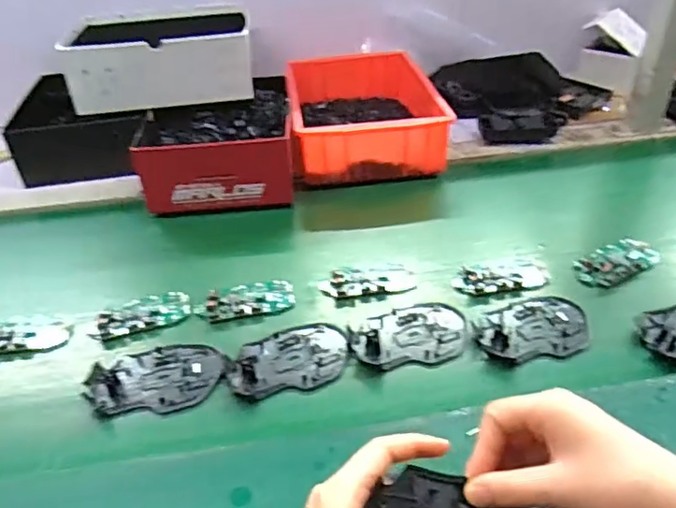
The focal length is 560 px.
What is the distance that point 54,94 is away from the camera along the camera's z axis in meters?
0.80

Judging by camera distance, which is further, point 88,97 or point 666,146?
point 666,146

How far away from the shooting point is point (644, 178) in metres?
0.83

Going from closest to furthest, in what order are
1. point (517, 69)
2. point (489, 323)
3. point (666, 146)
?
point (489, 323), point (666, 146), point (517, 69)

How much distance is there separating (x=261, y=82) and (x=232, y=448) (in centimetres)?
57.1

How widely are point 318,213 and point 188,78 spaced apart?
0.845ft

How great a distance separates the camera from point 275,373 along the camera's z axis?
0.50 metres

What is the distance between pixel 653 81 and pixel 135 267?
0.76 m

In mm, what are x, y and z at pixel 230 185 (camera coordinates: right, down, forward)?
(-134, -85, 689)

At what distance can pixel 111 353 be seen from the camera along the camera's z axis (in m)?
0.54

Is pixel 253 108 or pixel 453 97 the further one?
pixel 453 97

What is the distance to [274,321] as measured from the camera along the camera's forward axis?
0.55 m

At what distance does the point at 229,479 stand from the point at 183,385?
106 millimetres

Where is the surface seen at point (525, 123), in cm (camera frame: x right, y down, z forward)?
(27.8, -19.2, 82.1)

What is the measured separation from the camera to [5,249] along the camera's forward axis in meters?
0.78

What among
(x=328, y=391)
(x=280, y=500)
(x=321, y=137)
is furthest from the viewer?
(x=321, y=137)

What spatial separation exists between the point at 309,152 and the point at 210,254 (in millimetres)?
189

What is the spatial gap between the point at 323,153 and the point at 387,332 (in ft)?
0.93

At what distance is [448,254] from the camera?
0.67 meters

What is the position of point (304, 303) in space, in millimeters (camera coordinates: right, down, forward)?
(-35, 51, 577)

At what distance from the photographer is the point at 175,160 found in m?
0.67

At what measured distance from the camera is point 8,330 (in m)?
0.55

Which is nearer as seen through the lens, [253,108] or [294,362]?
[294,362]
